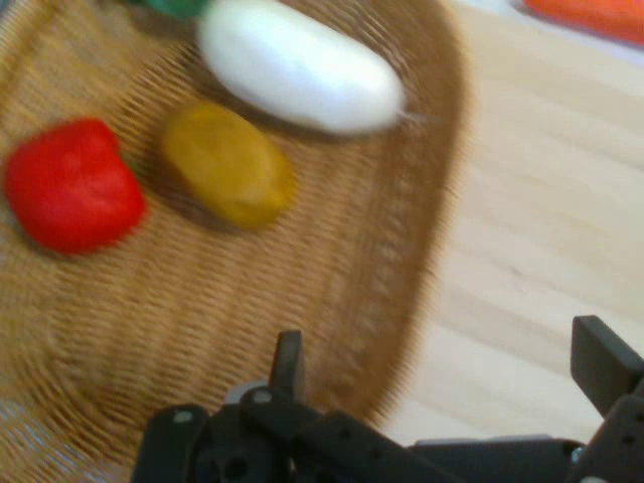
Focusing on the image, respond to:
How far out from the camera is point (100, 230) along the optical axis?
1.084 feet

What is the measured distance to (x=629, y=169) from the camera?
386 mm

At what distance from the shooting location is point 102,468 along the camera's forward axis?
0.32 metres

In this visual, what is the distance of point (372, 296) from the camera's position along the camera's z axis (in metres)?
0.35

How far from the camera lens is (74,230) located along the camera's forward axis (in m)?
0.33

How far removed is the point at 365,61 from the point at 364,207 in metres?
0.09

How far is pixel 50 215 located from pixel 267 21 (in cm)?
15.6

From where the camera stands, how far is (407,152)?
0.37 meters

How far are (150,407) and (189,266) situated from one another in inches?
3.26

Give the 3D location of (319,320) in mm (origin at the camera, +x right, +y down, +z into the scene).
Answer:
(-2, 47, 356)

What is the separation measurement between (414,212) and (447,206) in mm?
43

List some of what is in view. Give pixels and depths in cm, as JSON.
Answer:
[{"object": "white radish", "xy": [300, 65], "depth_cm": 33.6}, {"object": "red pepper", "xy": [69, 186], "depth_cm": 31.9}, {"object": "potato", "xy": [228, 176], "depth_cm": 32.8}]

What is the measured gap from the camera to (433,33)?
339 mm

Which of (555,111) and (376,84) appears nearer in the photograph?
(376,84)

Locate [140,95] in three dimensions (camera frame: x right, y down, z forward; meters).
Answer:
(-0.115, -0.092, 0.386)

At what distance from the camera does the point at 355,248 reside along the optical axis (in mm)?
365

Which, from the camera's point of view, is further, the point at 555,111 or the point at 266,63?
the point at 555,111

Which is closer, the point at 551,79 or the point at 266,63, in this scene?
the point at 266,63
